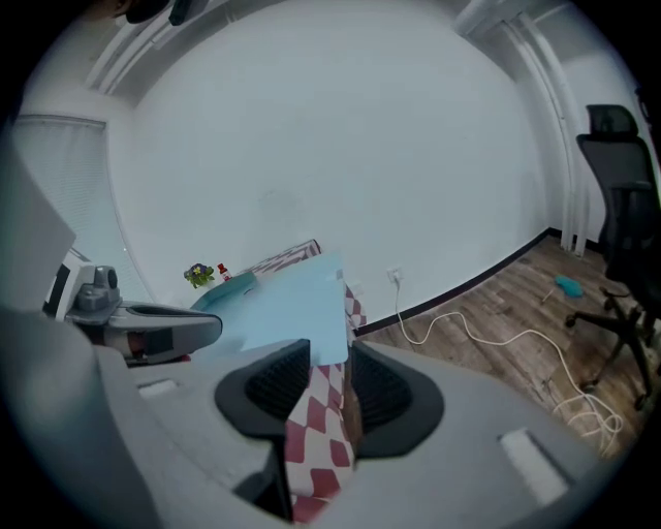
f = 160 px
Operator: Please tell me the depth of the point at (x=359, y=199) as seen from the camera.
[A] 728 mm [B] 470 mm
Robot: [A] 728 mm
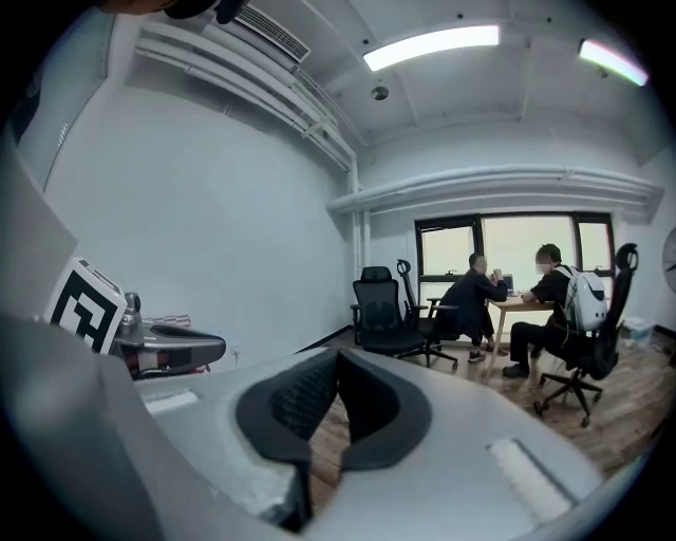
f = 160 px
Operator: Please tell me the depth of the point at (x=388, y=282) as seen from the camera.
[A] 2810 mm [B] 1052 mm [C] 1719 mm [D] 4592 mm
Robot: [C] 1719 mm
